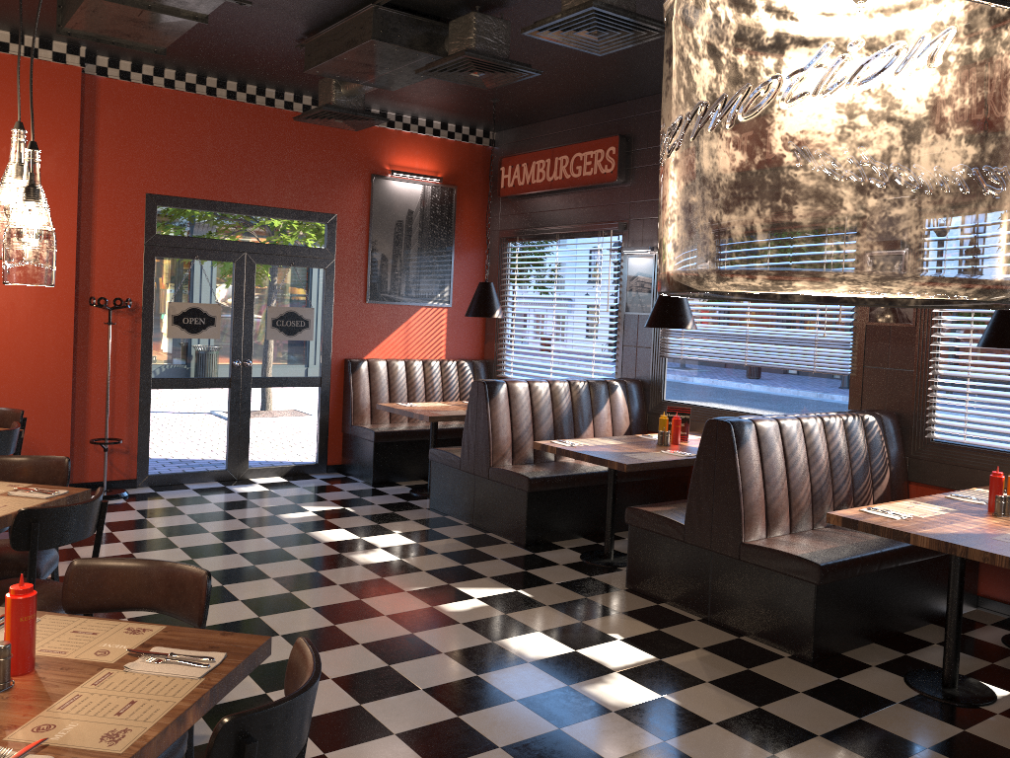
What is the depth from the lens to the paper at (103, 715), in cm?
195.5
